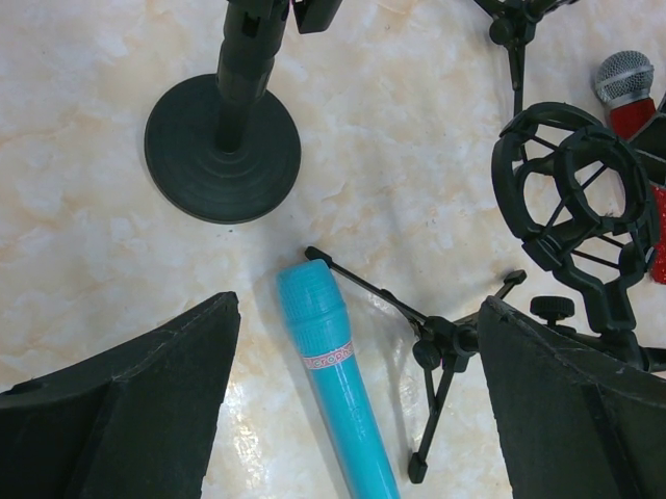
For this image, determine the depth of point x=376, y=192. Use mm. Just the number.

370

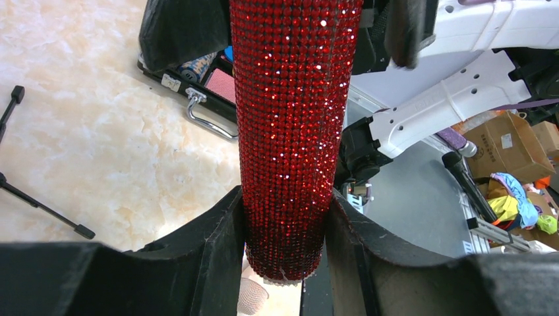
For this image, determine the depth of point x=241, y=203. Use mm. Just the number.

123

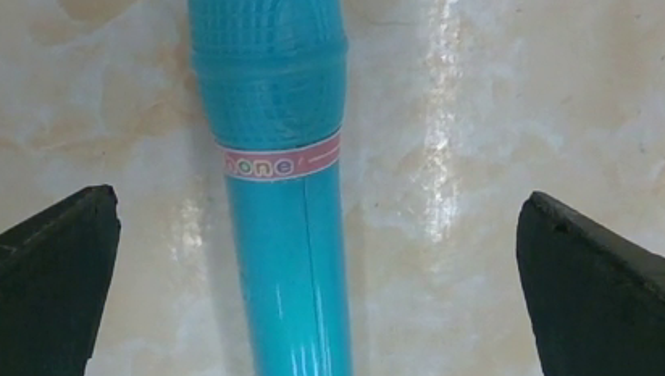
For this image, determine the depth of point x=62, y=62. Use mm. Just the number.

208

